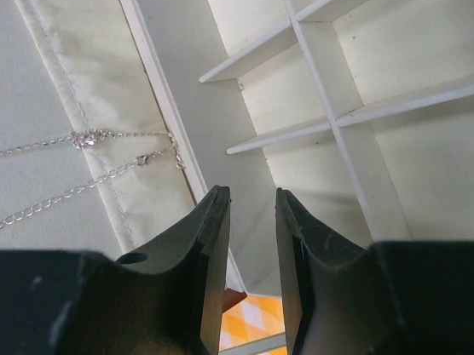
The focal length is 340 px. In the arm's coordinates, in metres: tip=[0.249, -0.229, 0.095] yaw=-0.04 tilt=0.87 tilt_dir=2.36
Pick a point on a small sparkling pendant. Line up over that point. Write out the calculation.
Small sparkling pendant: pixel (89, 138)
Going straight down, the gripper lands at: (334, 151)
Offset right in the image ~ -0.103 m
Offset up in the image ~ 0.012 m
Image right, in the arm's axes = (cos(yaw), sin(yaw)) = (cos(-0.04), sin(-0.04)) = (0.999, -0.040)
Image up, in the arm's axes = (-sin(yaw), cos(yaw)) = (0.040, 0.999)
Move = offset right * image right + offset up * image up = -0.103 * (0.999, -0.040) + 0.012 * (0.040, 0.999) = (-0.102, 0.016) m
Goal = tip + move = (0.249, -0.229) + (-0.102, 0.016) = (0.147, -0.213) m
Length of the move = sqrt((-0.102)**2 + 0.016**2) = 0.103 m
Lined up before moving (within 0.02 m)? 0.103 >= 0.02, so no
